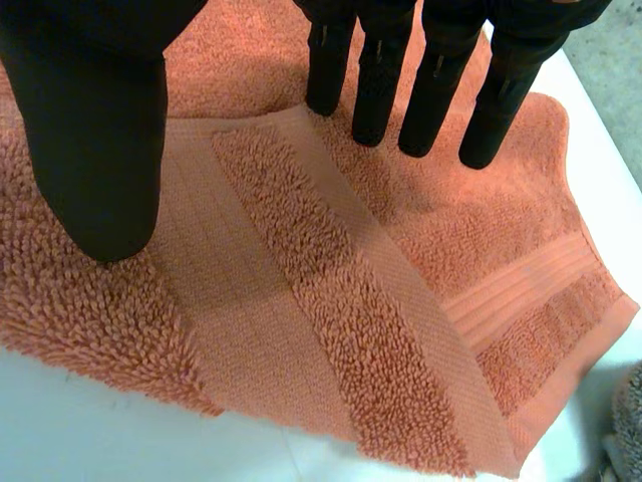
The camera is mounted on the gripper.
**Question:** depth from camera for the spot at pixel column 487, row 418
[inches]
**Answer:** About 6.1 in

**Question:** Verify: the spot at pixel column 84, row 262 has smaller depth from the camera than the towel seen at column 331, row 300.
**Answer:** Yes

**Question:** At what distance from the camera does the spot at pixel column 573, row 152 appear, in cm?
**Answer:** About 37.3 cm

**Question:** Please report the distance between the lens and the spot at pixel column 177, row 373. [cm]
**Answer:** About 10.6 cm

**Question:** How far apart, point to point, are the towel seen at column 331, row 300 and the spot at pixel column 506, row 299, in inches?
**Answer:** About 4.8 in

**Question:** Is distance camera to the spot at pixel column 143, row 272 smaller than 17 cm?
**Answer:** Yes

